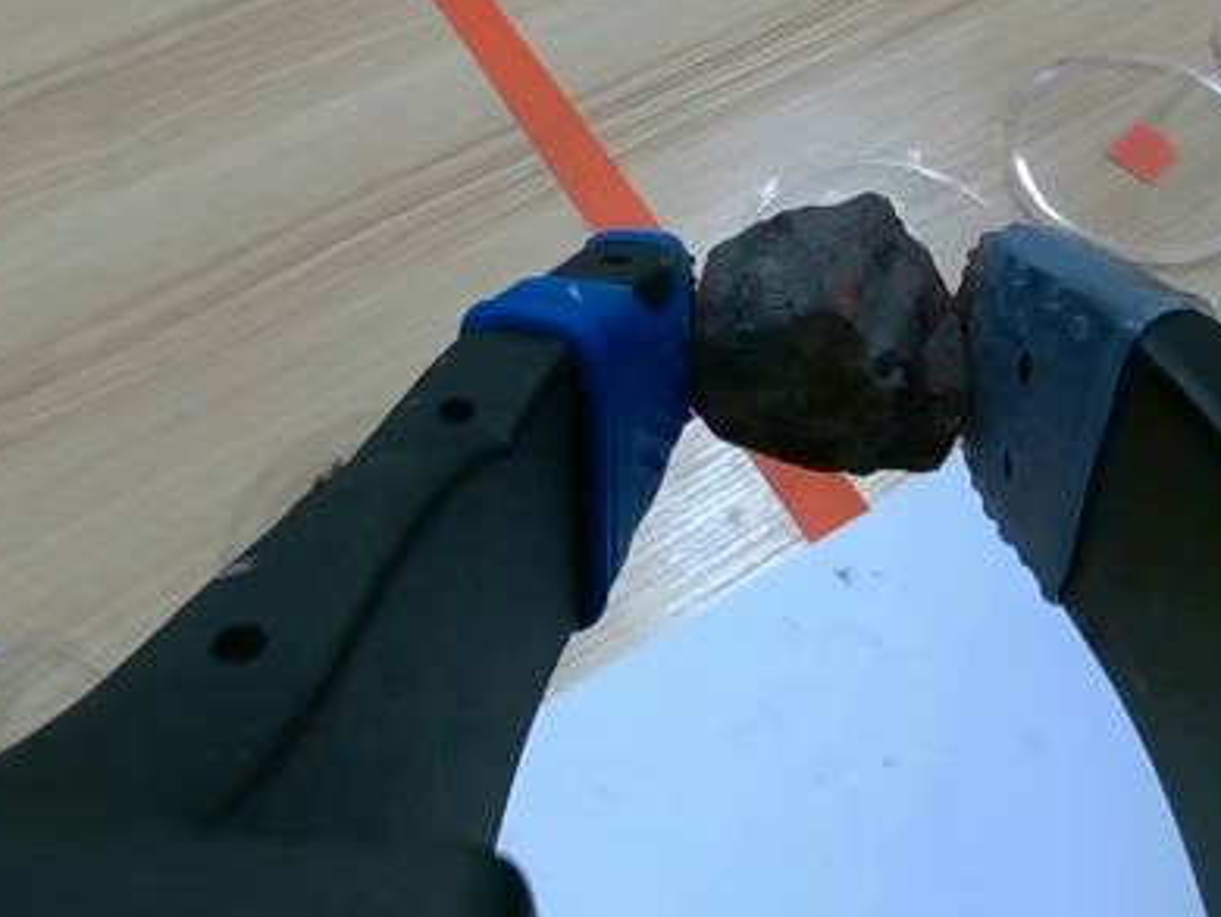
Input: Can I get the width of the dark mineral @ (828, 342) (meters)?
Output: Approximately 0.030 meters
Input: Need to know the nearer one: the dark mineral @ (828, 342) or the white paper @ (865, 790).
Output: The dark mineral
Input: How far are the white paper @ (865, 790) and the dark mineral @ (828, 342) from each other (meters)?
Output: Approximately 0.209 meters
